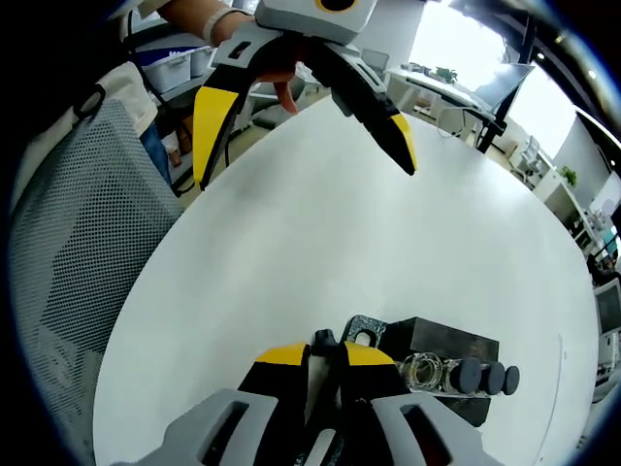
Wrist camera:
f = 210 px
**Question:** How far from the camera would you say the spot at (291, 350) is? Round it.
**Answer:** 4 inches.

**Question:** How far off is the spot at (249, 174) from whoever took this picture? Round it.
**Answer:** 8 inches.

**Question:** How far is the spot at (314, 376) from me, looking through this camera? Round it.
**Answer:** 5 inches.

**Question:** 7.6 inches: is the spot at (178, 340) farther than that from the camera?
**Answer:** No.

**Question:** Give the depth of the spot at (370, 216) relative to the camera. Round it.
**Answer:** 8 inches.

